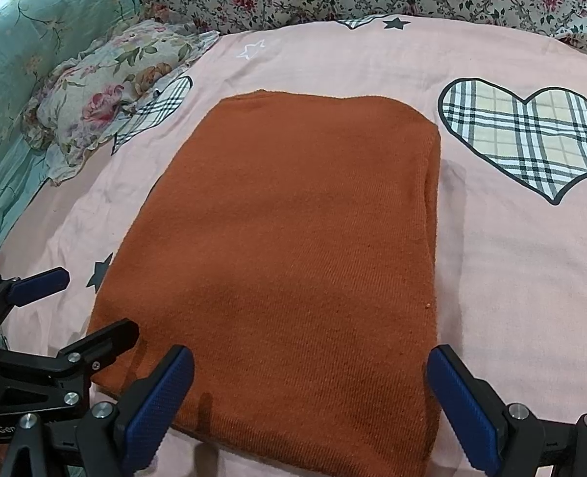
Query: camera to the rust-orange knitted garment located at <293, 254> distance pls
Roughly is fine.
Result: 17 centimeters
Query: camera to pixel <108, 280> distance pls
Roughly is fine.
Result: 20 centimeters
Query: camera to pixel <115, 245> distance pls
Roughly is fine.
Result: 29 centimeters
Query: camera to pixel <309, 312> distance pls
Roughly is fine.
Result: 15 centimeters
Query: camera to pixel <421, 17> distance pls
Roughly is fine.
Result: 36 centimeters
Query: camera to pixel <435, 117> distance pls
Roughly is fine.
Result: 27 centimeters
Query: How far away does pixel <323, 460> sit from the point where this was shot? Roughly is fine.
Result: 11 centimeters
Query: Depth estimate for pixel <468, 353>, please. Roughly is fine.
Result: 13 centimeters
